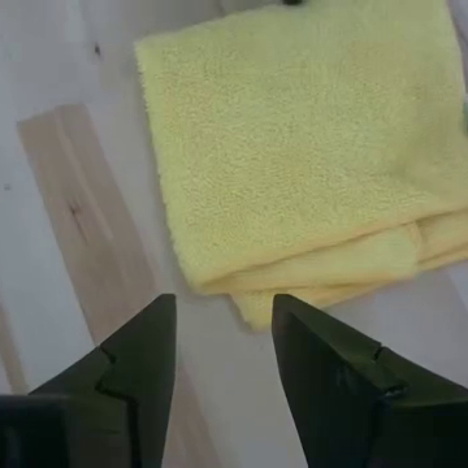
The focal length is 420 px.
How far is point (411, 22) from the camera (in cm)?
22.3
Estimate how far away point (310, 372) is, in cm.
8.1
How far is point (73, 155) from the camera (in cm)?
22.3
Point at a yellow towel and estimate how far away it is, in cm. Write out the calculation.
Pixel: (334, 194)
Edge pixels: (164, 196), (465, 94)
Size in the image = sqrt((465 - 164)**2 + (196 - 94)**2) = 318 px
True size ~ 16.2 cm
Depth = focal length * true size / size in the image = 420 * 16.2 / 318 = 21.4 cm
